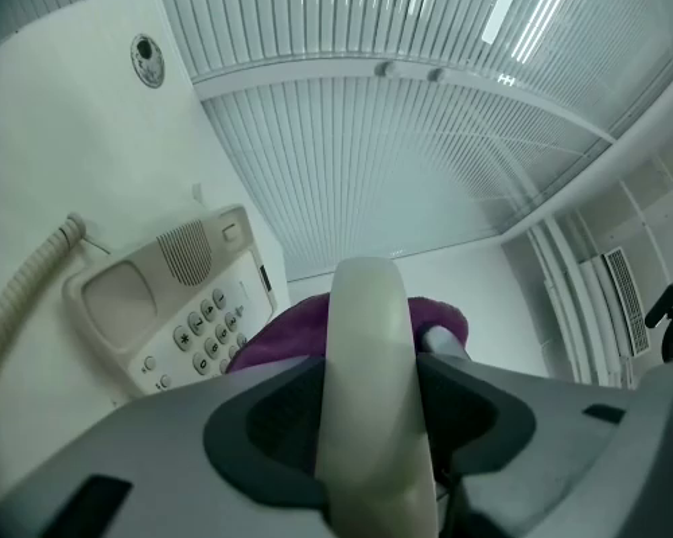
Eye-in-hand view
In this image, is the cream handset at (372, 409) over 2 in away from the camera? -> Yep
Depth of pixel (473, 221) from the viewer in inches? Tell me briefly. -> Approximately 40.6 in.
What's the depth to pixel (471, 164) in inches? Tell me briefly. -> It's roughly 22.2 in from the lens.
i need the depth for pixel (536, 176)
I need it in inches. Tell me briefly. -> Estimated at 26.0 in.
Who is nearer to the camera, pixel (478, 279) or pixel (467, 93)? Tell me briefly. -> Closer: pixel (467, 93)
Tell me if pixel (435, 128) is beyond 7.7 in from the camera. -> Yep
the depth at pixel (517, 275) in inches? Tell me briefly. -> 53.8 in, roughly.
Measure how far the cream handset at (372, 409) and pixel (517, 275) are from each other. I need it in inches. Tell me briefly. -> Estimated: 79.9 in.
